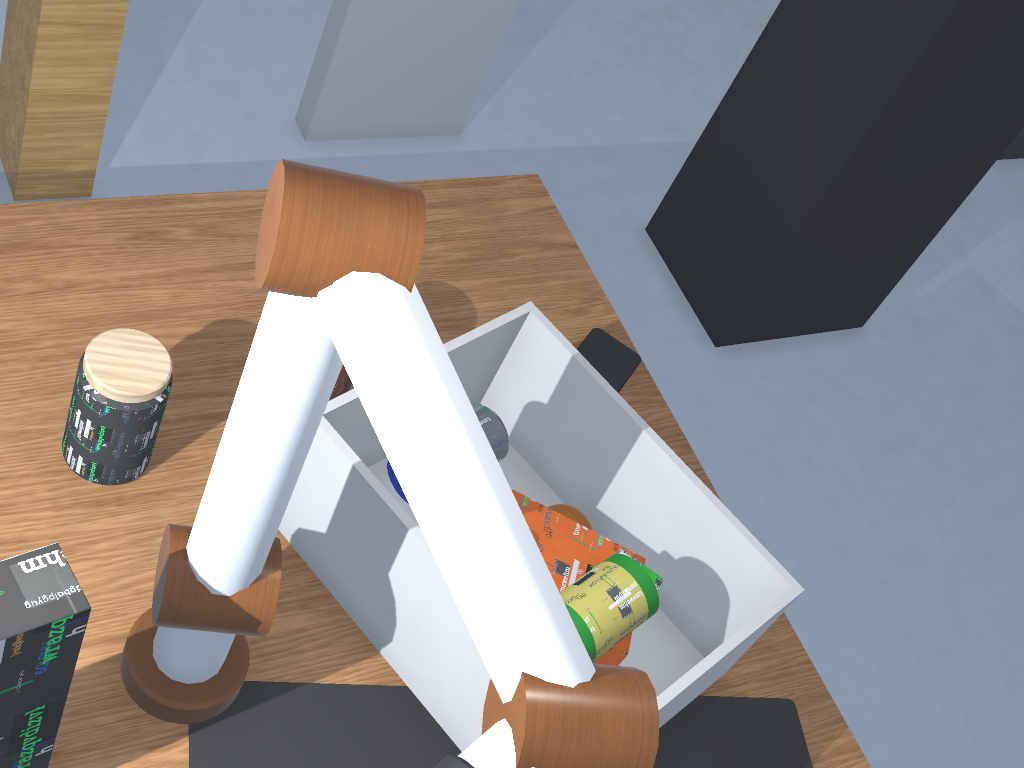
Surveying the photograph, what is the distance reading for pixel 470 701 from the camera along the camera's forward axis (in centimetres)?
131.8

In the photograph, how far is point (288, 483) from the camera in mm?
1077

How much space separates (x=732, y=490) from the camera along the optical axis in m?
2.90

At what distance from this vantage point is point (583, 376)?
148.9cm

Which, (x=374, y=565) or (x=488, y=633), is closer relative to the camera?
(x=488, y=633)

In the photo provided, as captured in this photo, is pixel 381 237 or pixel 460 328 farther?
pixel 460 328

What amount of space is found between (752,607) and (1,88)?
1.87m

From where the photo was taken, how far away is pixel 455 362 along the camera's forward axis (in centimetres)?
146.7

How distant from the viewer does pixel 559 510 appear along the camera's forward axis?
1494 millimetres

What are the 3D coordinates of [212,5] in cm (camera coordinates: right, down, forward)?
(-66.6, -84.1, 326.6)

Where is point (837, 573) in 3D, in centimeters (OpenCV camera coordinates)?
(63.3, 36.9, 286.0)

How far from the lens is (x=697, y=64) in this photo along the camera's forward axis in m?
3.80

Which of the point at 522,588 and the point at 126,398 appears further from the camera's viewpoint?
the point at 126,398

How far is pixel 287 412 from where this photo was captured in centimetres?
100.9

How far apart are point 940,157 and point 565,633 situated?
7.187ft

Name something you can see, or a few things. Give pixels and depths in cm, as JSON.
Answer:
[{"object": "jar", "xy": [117, 406], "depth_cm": 131.2}]

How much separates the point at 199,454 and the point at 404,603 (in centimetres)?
28.3

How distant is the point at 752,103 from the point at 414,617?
1.88 metres
